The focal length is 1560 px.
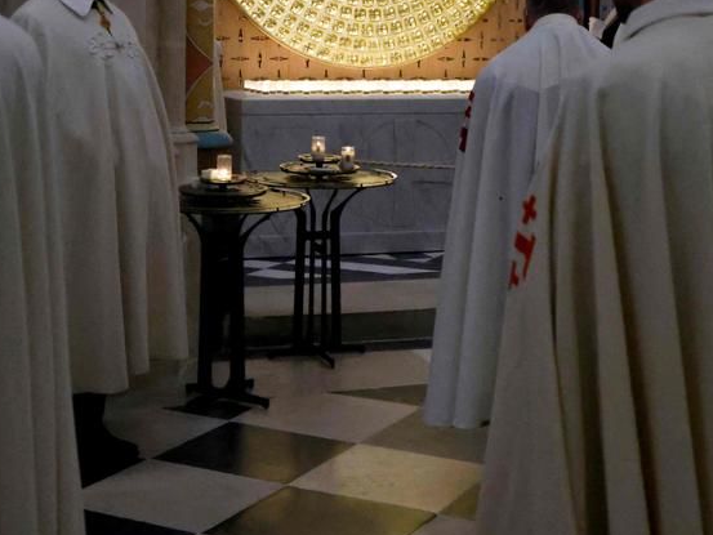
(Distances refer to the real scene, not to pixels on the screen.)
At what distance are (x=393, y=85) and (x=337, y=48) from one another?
43 cm

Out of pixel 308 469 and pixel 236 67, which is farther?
pixel 236 67

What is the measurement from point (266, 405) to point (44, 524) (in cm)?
375

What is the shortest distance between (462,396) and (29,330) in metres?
2.97

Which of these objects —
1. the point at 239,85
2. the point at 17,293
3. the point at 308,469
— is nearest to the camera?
the point at 17,293

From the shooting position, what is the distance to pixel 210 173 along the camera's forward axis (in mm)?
5723

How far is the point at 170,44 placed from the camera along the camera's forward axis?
6.35 metres

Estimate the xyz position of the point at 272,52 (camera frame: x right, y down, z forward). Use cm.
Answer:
(-52, -133, 957)

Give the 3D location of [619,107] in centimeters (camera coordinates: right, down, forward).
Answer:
(38, -23, 223)

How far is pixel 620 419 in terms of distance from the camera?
222 cm

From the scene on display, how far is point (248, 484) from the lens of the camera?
4787mm

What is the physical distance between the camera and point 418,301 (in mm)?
7082

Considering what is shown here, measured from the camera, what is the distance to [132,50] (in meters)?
4.96

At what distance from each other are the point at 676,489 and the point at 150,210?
303 cm

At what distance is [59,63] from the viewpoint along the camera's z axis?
4.69 meters

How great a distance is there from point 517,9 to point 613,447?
8.14m

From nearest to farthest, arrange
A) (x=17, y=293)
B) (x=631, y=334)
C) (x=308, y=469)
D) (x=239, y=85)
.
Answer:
(x=17, y=293)
(x=631, y=334)
(x=308, y=469)
(x=239, y=85)

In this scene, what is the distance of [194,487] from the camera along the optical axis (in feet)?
15.6

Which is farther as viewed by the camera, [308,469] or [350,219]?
[350,219]

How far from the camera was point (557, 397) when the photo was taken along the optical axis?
2237 millimetres

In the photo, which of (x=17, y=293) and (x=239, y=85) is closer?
(x=17, y=293)

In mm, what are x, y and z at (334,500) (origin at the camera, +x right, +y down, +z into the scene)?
(-63, 678, 4614)

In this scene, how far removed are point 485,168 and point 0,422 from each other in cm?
314
